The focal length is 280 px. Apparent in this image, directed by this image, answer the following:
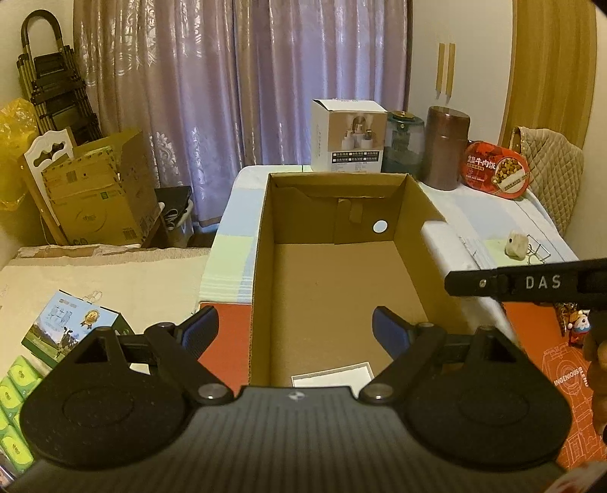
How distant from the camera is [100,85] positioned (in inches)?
46.42

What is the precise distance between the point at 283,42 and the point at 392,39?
0.566 meters

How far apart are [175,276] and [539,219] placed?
3.391 feet

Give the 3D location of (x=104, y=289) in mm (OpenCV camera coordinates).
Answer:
(-612, 155, 742)

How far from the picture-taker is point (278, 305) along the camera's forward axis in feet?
1.208

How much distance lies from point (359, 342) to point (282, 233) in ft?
0.702

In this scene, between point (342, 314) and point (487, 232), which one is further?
point (487, 232)

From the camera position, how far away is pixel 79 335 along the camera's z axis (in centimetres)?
46.3

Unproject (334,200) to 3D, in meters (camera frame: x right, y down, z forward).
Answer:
(0.057, -0.059, 0.417)

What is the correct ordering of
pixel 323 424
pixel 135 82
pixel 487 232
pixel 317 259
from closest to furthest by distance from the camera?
1. pixel 323 424
2. pixel 317 259
3. pixel 487 232
4. pixel 135 82

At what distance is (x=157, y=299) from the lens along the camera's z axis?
720 mm

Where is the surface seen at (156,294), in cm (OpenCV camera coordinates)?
(-40.3, 15.6, 73.6)

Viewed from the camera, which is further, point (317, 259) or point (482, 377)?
point (317, 259)

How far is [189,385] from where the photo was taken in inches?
2.38

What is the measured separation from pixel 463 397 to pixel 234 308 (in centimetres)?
34.6

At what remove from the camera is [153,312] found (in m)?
0.684

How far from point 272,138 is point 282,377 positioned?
1358 millimetres

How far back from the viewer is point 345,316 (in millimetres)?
353

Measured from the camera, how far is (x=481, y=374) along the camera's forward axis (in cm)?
5.8

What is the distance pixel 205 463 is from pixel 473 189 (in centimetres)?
79.0

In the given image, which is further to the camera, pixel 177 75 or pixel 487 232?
pixel 177 75

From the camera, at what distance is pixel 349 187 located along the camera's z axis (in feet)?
1.320

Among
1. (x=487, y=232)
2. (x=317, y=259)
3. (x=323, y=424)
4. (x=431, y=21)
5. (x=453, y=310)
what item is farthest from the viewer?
(x=431, y=21)
